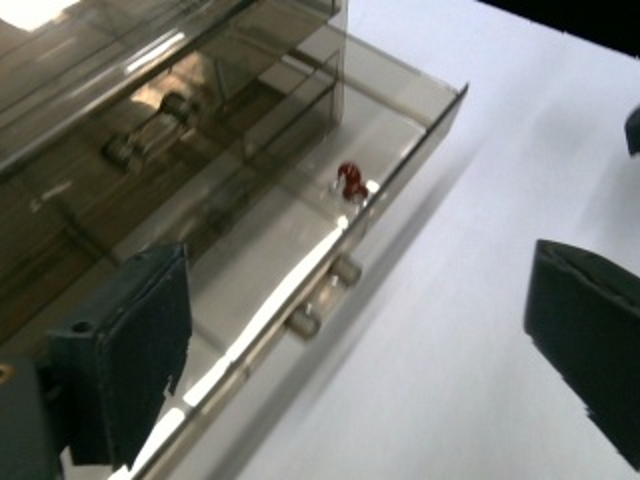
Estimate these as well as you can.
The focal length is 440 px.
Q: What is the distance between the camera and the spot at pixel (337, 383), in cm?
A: 18.5
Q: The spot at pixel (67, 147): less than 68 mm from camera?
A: Nope.
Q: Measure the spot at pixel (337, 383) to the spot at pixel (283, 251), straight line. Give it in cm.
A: 7.0
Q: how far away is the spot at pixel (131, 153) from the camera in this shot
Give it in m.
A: 0.135
